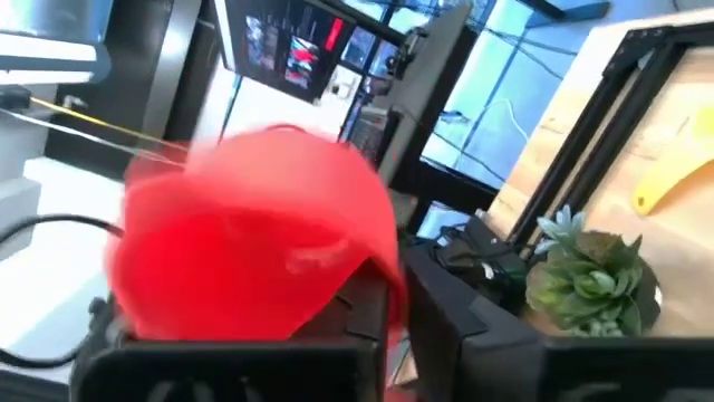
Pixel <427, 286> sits 3 in from the camera.
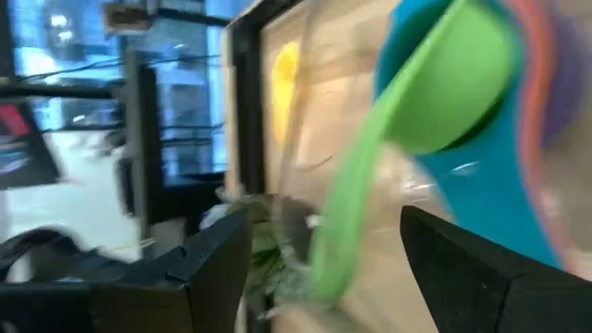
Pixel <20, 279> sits 18 in from the camera.
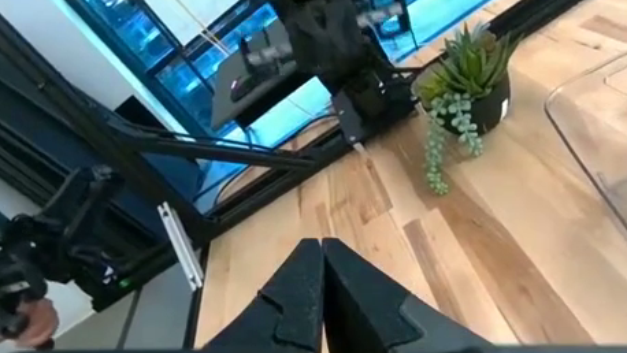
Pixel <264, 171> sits 33 in from the camera.
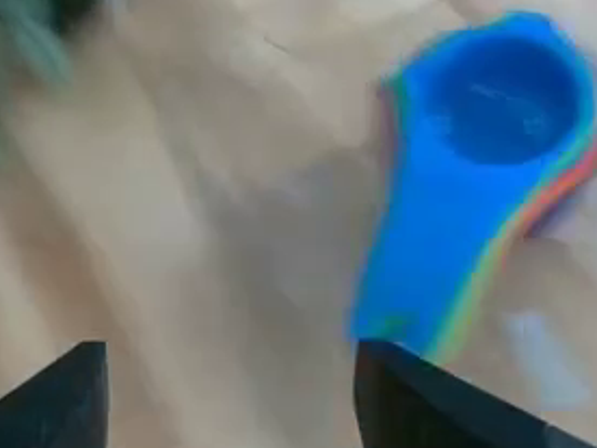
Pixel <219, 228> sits 13 in from the camera.
